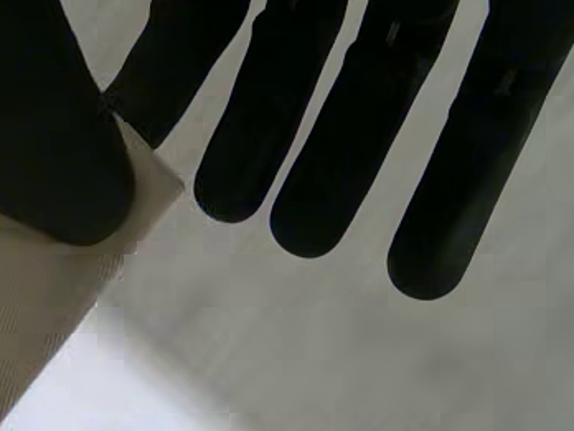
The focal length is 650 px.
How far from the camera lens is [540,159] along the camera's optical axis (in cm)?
49.6

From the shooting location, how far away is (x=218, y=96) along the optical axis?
1.753 ft

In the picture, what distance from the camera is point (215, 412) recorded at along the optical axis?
0.54m

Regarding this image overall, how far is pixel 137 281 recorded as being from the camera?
0.56 metres

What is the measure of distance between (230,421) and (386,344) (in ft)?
0.48

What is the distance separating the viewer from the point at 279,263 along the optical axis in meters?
0.53

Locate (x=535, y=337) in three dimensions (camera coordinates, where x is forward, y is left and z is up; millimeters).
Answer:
(502, -186, -93)

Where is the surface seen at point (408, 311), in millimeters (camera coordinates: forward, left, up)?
(517, -94, -76)

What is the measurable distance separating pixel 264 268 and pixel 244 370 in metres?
0.09

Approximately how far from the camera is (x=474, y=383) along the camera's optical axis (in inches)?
20.12

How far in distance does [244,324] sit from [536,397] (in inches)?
9.19

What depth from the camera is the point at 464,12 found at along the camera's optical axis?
0.50m

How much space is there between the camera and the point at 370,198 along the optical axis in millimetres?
517

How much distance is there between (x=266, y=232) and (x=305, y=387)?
0.436 feet

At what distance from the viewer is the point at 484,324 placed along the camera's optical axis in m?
0.51

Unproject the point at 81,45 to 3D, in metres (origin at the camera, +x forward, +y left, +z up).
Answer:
(0.554, 0.176, 0.145)

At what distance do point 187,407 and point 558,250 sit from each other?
307 millimetres

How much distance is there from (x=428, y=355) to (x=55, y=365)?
0.28 meters
